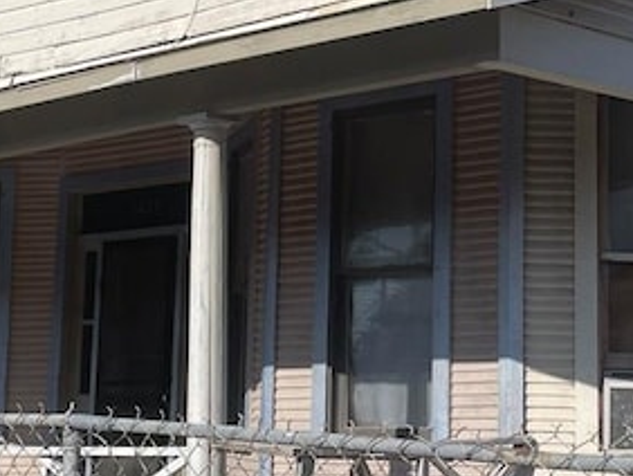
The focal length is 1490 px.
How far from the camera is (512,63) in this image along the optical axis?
6.50 metres

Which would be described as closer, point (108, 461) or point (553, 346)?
point (553, 346)

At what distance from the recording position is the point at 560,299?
799 centimetres

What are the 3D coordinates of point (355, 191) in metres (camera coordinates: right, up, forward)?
(0.24, 0.28, 8.90)

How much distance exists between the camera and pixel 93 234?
11.4 meters

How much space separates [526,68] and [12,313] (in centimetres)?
609

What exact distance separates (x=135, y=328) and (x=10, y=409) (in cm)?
118

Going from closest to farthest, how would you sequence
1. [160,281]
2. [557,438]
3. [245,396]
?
[557,438] → [245,396] → [160,281]

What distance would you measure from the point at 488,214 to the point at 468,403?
104cm

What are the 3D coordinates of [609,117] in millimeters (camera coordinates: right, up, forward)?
(1607, 658, 8095)

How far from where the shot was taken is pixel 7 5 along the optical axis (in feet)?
36.1

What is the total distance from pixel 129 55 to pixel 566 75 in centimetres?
402

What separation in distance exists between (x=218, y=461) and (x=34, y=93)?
8.12ft

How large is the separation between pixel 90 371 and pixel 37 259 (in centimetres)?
95

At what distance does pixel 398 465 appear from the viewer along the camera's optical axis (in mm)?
8217

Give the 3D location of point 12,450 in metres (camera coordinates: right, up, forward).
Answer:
(-1.53, -1.07, 7.63)

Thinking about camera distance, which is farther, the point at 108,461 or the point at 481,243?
the point at 108,461

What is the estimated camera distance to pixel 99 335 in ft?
37.5

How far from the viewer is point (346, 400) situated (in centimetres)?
877

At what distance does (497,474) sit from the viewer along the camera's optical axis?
795cm

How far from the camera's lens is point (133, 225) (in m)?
11.2

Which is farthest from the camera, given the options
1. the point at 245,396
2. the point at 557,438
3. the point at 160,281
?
the point at 160,281

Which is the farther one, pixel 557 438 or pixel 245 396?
pixel 245 396
